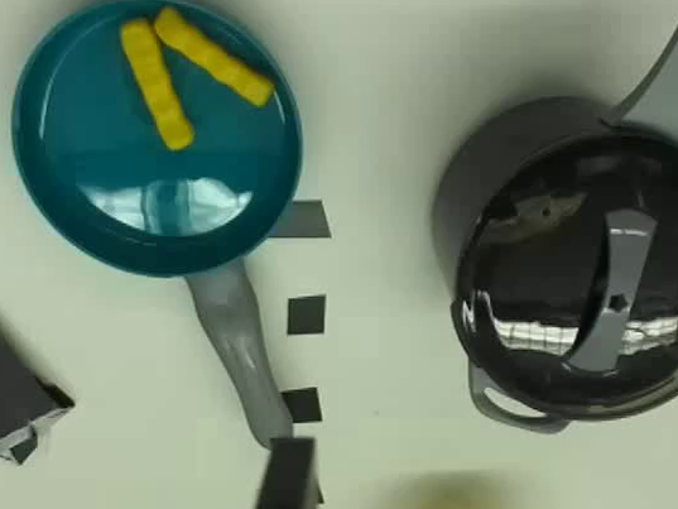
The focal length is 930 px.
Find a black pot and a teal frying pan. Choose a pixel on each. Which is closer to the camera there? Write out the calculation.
Black pot: at (588, 216), depth ≈ 34.0 cm
Teal frying pan: at (162, 210), depth ≈ 40.4 cm
Depths: 34.0 < 40.4
Answer: black pot
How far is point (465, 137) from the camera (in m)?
0.409
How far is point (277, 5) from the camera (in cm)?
37.4
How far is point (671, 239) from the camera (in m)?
0.345
